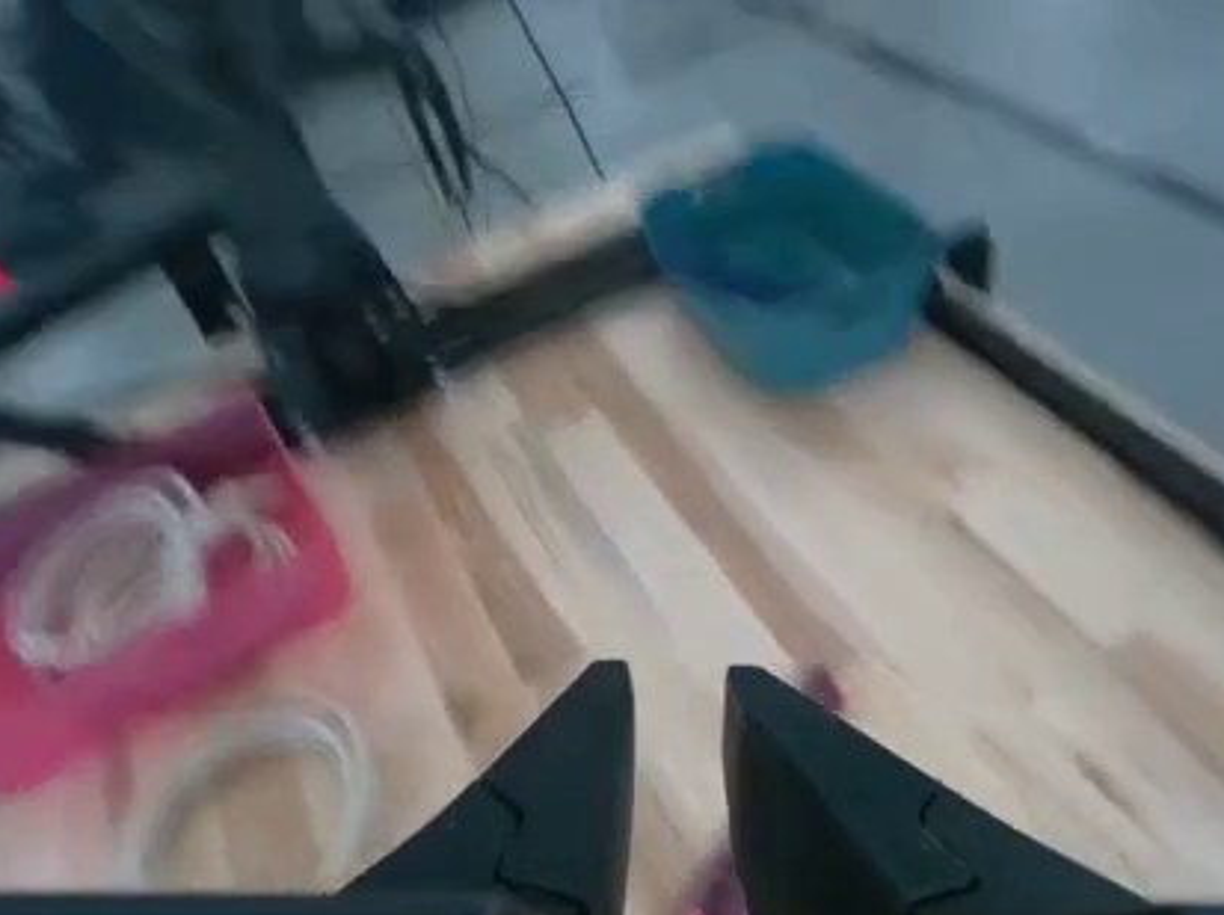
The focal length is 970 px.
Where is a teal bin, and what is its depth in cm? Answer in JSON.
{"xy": [795, 250], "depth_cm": 74.9}
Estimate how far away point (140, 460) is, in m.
0.68
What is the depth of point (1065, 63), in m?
2.69
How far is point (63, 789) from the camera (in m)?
0.56
